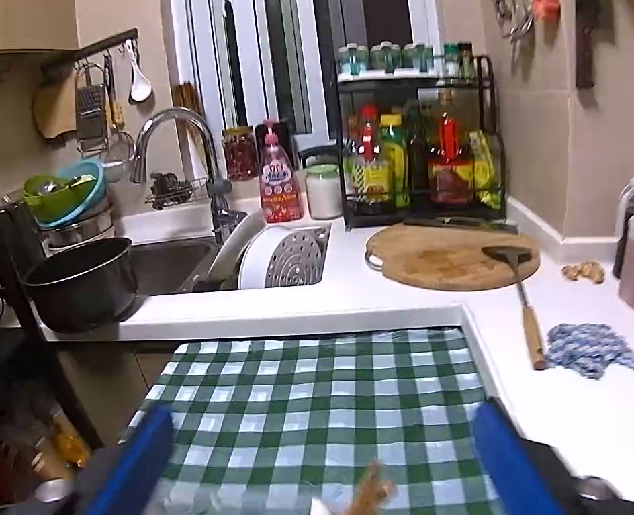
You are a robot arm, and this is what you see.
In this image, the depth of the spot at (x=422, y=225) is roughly 91.2 cm.
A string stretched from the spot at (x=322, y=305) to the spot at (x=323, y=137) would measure 69.2 cm.
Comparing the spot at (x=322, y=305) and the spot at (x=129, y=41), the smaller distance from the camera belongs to the spot at (x=322, y=305).
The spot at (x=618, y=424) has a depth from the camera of 32.4 cm.
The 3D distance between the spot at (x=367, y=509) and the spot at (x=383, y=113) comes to 99.0 cm.
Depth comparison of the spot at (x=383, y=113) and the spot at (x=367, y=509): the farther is the spot at (x=383, y=113).
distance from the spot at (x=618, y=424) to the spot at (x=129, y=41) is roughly 139.9 cm
